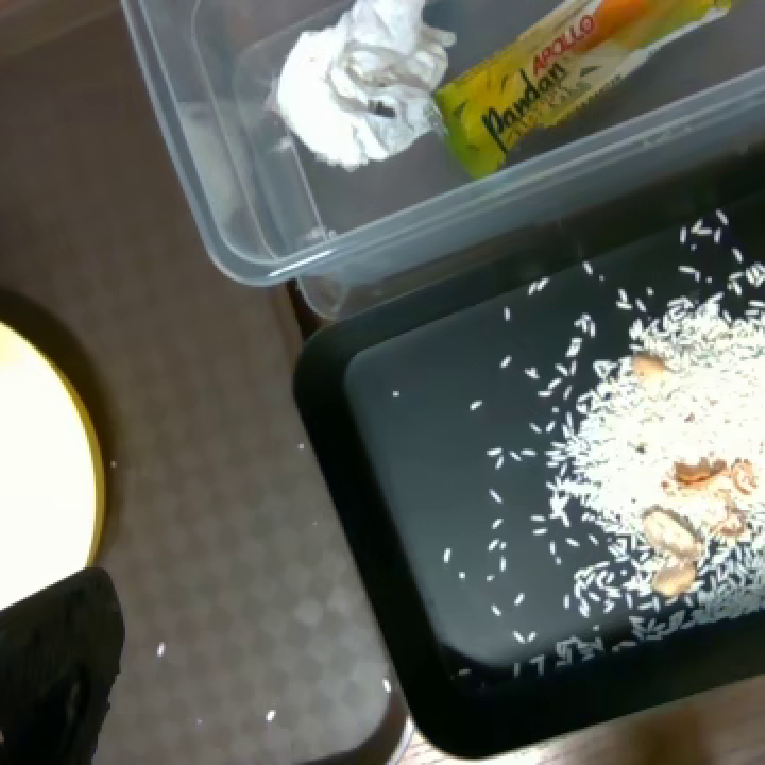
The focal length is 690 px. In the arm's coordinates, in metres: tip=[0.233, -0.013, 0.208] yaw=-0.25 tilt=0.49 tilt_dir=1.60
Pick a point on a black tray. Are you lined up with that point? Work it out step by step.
Black tray: at (481, 715)
Going straight down, the gripper lands at: (524, 475)
Offset right in the picture: about -0.017 m
Offset up in the picture: about -0.103 m
Picture right, in the arm's axes = (cos(yaw), sin(yaw)) = (cos(-0.25), sin(-0.25)) = (0.969, -0.247)
Picture up, in the arm's axes = (-sin(yaw), cos(yaw)) = (0.247, 0.969)
Move = offset right * picture right + offset up * picture up = -0.017 * (0.969, -0.247) + (-0.103) * (0.247, 0.969) = (-0.042, -0.096) m
New position = tip + move = (0.233, -0.013) + (-0.042, -0.096) = (0.191, -0.109) m
Length of the move = sqrt((-0.042)^2 + (-0.096)^2) = 0.105 m
Lined up (within 0.02 m)? 0.105 >= 0.02, so no
